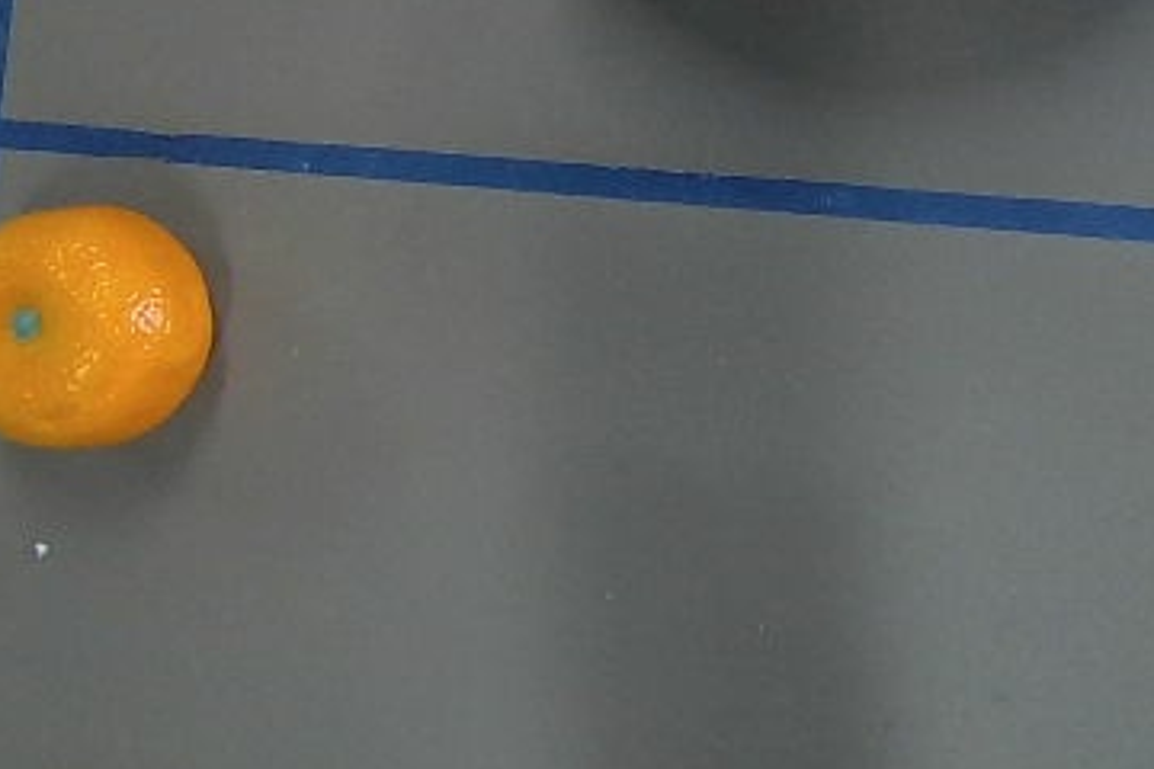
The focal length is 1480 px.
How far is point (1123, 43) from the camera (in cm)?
43.2
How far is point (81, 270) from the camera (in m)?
0.427
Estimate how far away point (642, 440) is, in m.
0.447
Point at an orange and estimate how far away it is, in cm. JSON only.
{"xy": [75, 315], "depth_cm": 42.3}
